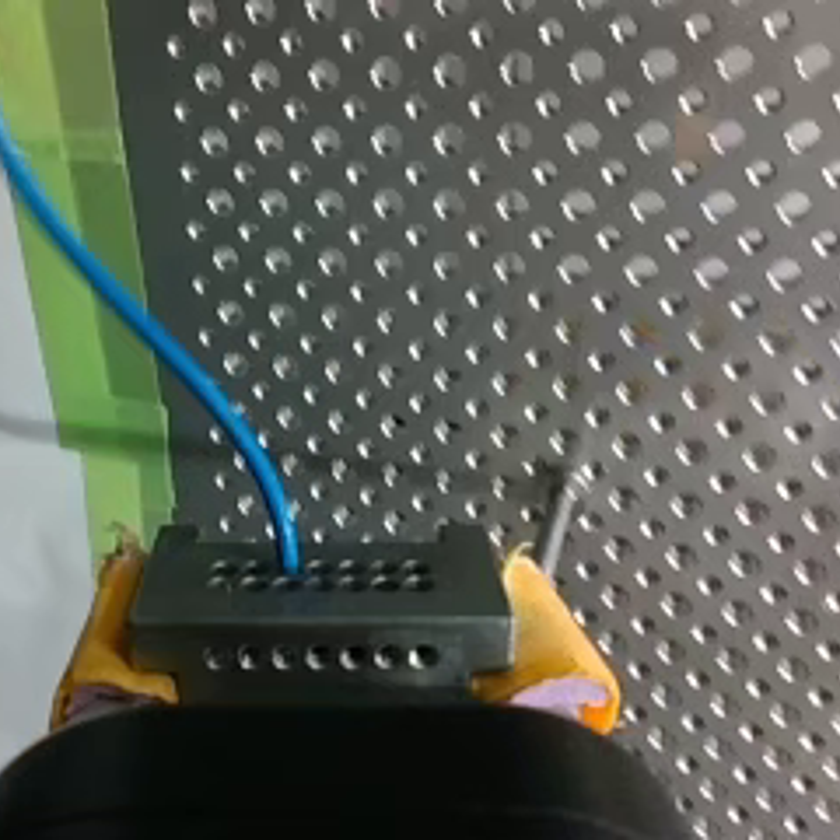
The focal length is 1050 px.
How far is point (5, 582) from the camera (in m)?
0.487
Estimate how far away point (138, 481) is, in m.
0.428
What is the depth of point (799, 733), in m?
0.375
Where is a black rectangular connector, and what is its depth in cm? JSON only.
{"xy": [327, 596], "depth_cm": 11.4}
